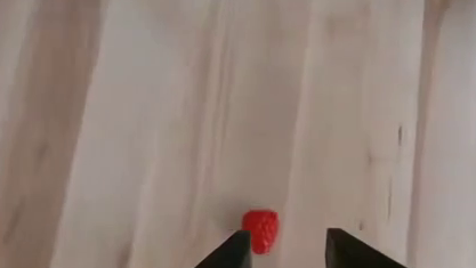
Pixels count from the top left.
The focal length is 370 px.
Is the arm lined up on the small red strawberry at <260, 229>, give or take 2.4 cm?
No

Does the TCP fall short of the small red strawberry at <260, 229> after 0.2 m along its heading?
No

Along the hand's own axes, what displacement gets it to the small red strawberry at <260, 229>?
1.0 cm left, 4.9 cm down, 10.1 cm forward

